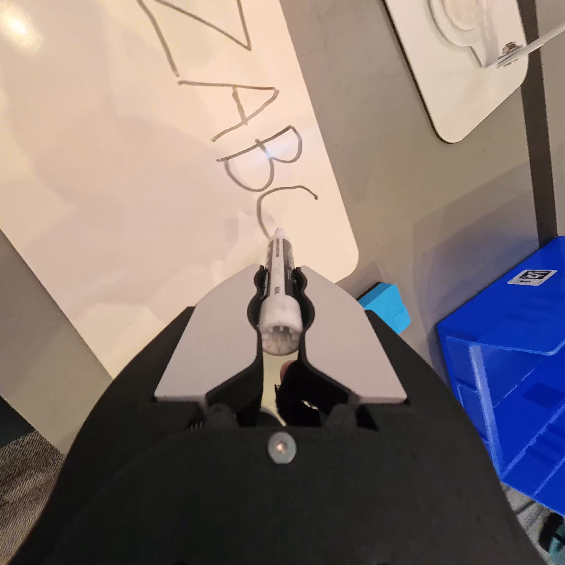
[INFO] true distance the fresh curved stroke at <259, 211> to the light blue eraser at <386, 305>: 148 mm
[INFO] true distance the spot at pixel <522, 360> to the blue plastic bin at <504, 367>: 44 mm
[INFO] true distance the spot at pixel <333, 60> to the whiteboard at <107, 153>: 192 mm
[INFO] true distance the spot at pixel <273, 301> to the spot at pixel <338, 352>: 32 mm
[INFO] true distance the spot at pixel <400, 198> to the spot at pixel <523, 31>: 258 mm
[INFO] farther from viewpoint the whiteboard at <107, 153> vs the spot at pixel <523, 31>: the spot at pixel <523, 31>
